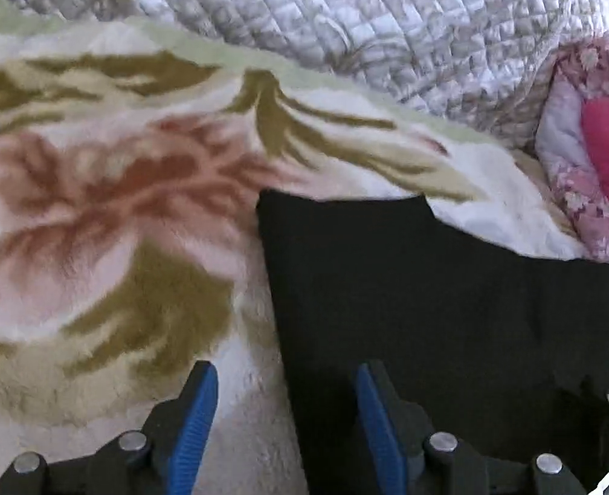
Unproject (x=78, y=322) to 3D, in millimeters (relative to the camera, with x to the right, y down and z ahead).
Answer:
(-91, 29, 128)

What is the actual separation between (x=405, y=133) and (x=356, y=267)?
23.0cm

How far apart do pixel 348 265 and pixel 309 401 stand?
0.071m

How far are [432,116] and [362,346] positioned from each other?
1.408ft

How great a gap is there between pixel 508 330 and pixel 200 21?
0.445m

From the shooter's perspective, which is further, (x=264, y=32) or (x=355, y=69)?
(x=355, y=69)

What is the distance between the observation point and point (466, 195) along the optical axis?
0.333 metres

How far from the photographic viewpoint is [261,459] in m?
0.118

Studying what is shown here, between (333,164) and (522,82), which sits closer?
(333,164)

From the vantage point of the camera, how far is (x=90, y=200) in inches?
7.10

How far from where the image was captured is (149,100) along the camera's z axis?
0.876 feet

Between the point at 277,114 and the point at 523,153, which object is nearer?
the point at 277,114

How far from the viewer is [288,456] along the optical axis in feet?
0.400

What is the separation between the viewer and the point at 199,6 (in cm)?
36.4

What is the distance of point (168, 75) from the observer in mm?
294

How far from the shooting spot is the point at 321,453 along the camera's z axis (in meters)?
0.117

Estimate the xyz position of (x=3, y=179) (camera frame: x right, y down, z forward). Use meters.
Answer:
(-0.161, -0.040, 0.150)

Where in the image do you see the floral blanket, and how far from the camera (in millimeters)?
[61,232], 158 millimeters
